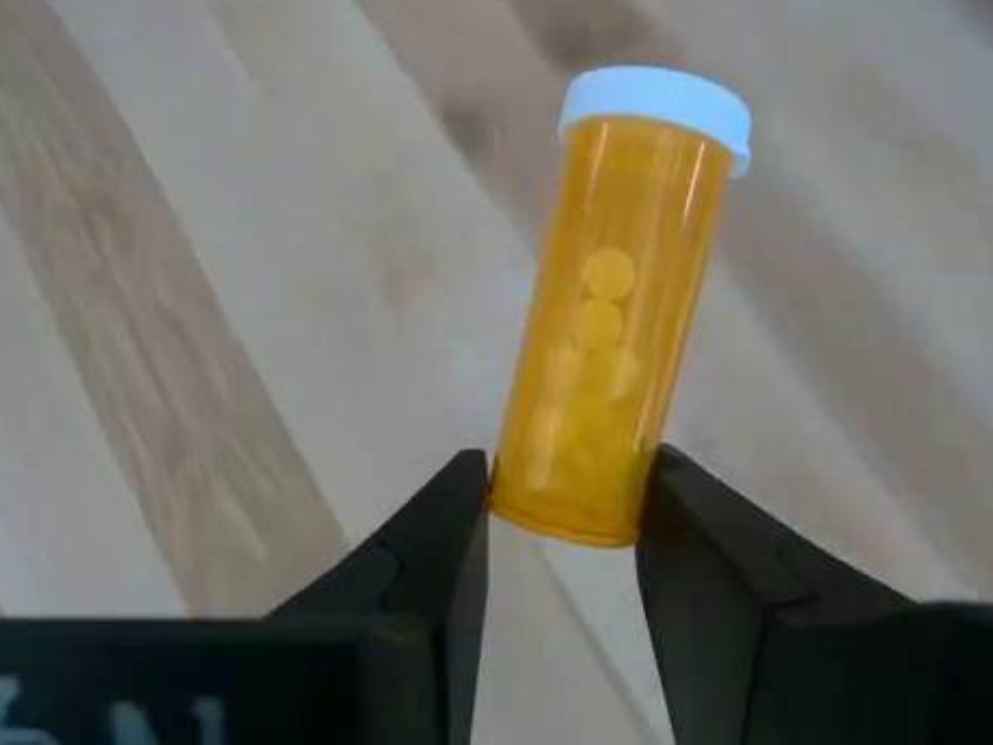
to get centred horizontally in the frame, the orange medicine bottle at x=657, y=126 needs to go left.
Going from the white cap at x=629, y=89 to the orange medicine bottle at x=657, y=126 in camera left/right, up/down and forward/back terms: 0.003 m to the right, 0.006 m down and 0.002 m back.
